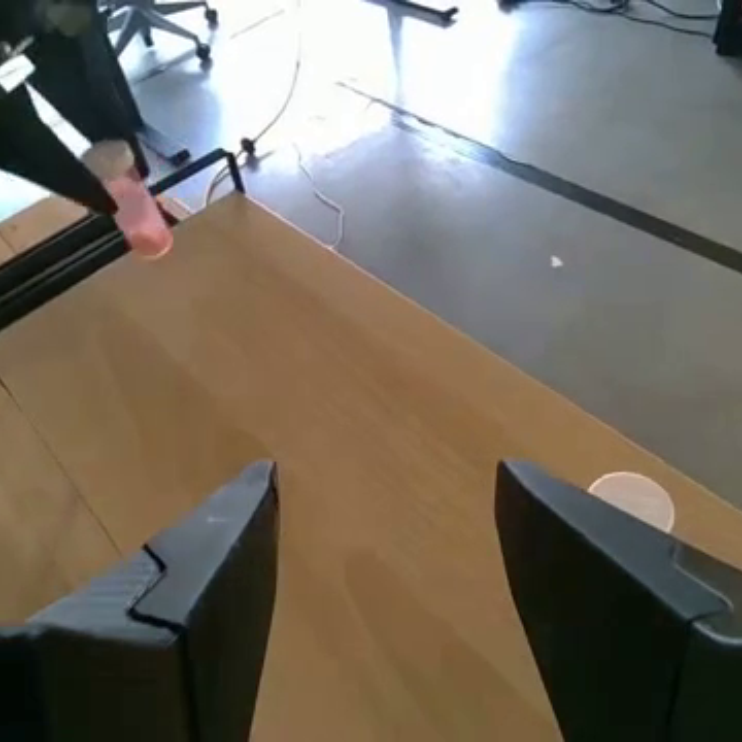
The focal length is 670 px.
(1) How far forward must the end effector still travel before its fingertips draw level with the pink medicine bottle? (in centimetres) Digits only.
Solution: 27.5
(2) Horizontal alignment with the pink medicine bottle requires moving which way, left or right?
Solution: left
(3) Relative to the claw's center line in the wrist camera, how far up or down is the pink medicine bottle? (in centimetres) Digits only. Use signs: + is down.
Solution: -3.7
